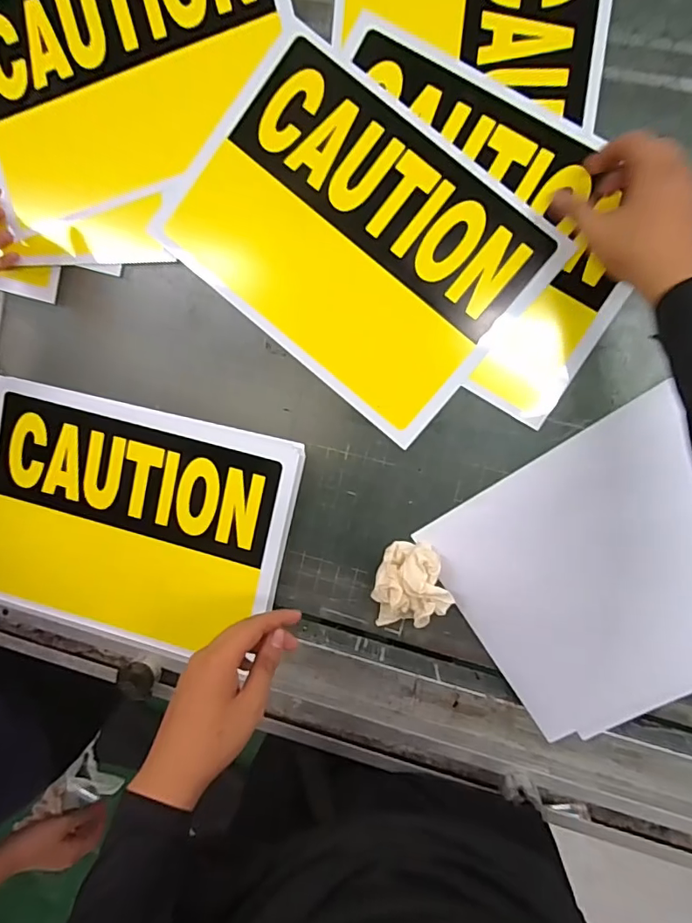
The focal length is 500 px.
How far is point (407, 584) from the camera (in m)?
0.488
